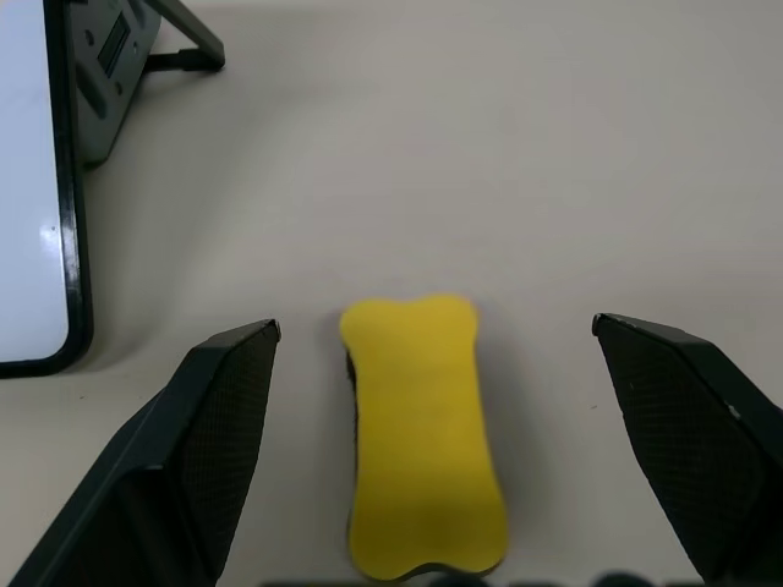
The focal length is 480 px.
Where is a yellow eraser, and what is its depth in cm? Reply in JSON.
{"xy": [428, 513], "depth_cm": 10.9}
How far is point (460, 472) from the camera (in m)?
0.113
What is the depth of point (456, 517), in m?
0.108
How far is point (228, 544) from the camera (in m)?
0.074
